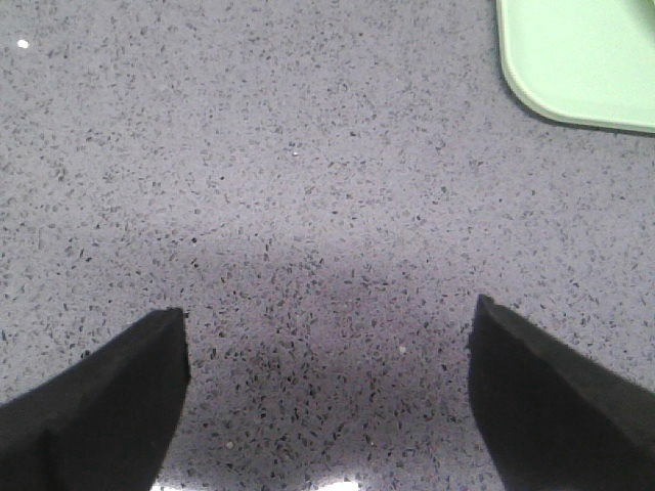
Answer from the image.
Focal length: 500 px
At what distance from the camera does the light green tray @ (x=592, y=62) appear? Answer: 28.7 centimeters.
